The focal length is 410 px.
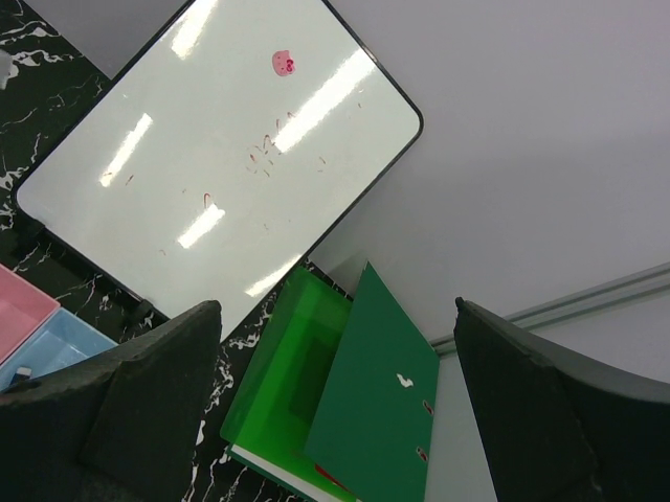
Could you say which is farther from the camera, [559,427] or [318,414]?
[318,414]

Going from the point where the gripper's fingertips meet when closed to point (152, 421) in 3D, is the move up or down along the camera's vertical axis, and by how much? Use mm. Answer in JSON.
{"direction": "down", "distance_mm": 20}

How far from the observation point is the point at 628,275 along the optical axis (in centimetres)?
58.7

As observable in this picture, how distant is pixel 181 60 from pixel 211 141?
0.305 feet

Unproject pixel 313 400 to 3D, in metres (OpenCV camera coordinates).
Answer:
(-0.040, 0.224, 0.633)

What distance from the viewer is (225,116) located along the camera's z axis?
0.479m

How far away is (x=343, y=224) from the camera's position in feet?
2.267

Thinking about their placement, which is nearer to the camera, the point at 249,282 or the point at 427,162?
the point at 249,282

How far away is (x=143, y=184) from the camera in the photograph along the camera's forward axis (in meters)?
0.474

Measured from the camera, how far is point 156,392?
9.8cm

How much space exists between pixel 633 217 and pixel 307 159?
0.438m

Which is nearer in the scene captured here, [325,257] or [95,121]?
[95,121]

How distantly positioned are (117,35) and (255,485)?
2.125 ft

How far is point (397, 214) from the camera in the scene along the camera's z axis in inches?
25.51

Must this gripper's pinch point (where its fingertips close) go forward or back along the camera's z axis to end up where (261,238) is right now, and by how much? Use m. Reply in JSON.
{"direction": "forward", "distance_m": 0.370}

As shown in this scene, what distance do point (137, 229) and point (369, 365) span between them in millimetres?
352

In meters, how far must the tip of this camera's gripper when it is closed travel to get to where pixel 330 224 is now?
0.392

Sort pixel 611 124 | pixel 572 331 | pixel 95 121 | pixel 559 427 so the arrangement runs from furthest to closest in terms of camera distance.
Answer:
pixel 572 331, pixel 611 124, pixel 95 121, pixel 559 427

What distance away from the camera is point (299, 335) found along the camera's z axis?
66.6 centimetres

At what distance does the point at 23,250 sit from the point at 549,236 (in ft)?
2.216

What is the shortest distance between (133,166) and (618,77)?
1.823ft

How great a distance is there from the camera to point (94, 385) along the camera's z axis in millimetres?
76

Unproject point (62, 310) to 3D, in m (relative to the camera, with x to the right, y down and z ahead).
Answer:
(-0.270, 0.053, 0.395)

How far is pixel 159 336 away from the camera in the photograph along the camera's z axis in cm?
10.8

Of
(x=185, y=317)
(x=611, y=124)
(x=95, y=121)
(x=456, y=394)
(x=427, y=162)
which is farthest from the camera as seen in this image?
(x=456, y=394)

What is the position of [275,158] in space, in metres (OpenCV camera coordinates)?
(-0.078, -0.119, 0.503)

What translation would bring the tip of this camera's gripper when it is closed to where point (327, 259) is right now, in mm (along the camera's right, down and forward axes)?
(-20, -11, 605)
